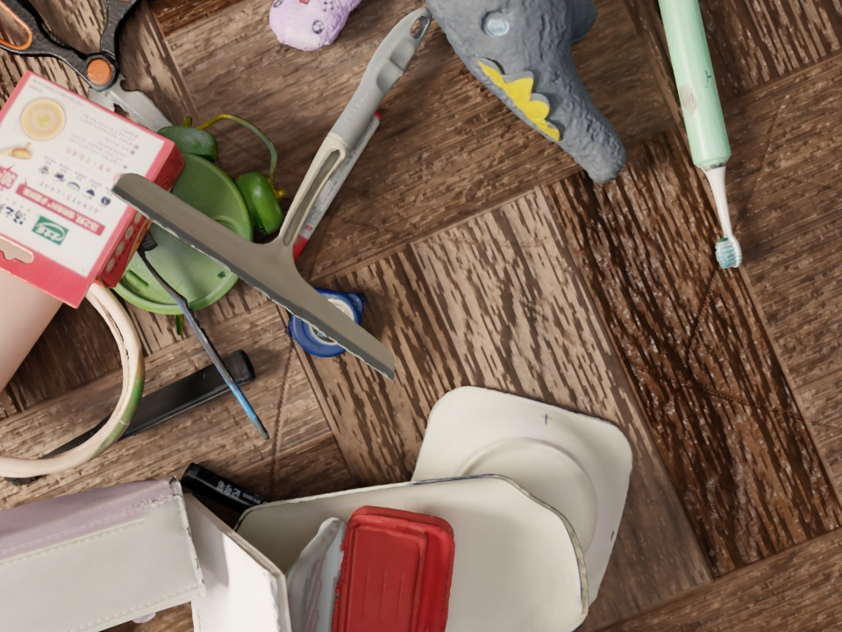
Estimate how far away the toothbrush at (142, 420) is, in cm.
62.4
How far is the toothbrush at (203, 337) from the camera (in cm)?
56.9
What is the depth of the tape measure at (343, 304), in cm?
61.4
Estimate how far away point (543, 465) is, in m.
0.592
